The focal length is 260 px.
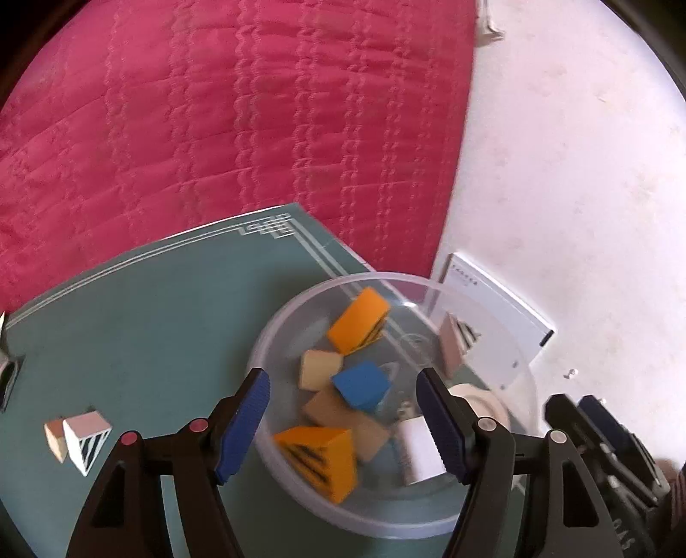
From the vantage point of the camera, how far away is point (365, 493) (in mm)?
141

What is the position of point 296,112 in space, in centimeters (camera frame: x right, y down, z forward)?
(-7.8, -31.0, 34.8)

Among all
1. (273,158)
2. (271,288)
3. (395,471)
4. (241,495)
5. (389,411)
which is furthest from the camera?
(273,158)

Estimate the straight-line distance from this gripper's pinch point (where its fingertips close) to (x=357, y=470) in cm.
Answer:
8.3

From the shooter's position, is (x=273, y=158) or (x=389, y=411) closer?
(x=389, y=411)

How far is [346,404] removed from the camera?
175 millimetres

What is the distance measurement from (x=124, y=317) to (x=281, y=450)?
241 millimetres

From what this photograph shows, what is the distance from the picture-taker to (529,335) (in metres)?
0.63

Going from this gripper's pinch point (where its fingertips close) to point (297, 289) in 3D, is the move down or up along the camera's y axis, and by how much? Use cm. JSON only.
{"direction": "up", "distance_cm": 4.8}

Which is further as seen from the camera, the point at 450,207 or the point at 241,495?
the point at 450,207

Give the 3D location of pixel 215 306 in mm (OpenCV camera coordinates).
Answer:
(-134, 5, 252)

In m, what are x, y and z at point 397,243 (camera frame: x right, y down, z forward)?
(0.140, -0.153, 0.673)

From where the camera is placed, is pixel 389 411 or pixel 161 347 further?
pixel 161 347

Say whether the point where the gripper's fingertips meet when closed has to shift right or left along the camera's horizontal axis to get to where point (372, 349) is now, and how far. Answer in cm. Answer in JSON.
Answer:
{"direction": "right", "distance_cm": 2.5}

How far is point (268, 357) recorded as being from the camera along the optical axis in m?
0.18

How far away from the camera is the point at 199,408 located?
17.2cm

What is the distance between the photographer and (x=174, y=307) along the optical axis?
244mm

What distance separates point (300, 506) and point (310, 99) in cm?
51.3

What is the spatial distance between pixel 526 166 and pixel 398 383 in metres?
0.65

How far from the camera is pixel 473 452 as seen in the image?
0.208ft

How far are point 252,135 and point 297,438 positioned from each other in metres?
0.41

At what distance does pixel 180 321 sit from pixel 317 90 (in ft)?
1.33

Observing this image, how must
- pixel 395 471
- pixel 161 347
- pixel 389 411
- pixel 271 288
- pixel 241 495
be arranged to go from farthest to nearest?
pixel 271 288, pixel 161 347, pixel 389 411, pixel 395 471, pixel 241 495

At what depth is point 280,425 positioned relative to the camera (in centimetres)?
15.9

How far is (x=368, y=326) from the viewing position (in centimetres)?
21.8

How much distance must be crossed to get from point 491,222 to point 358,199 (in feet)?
1.34

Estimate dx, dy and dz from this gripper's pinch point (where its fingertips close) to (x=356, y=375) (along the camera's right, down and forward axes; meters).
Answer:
(0.009, 0.019, 0.057)
